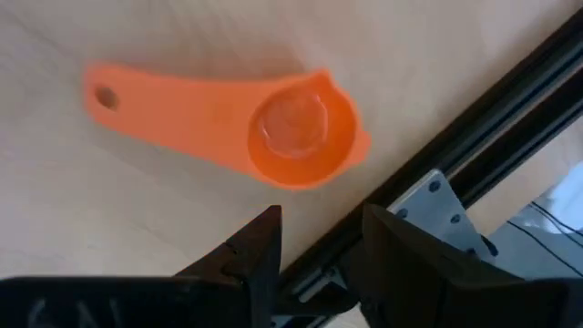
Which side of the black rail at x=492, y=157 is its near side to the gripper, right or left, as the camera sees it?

Left.

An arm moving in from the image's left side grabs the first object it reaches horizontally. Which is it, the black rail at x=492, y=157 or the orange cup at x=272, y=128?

The orange cup.

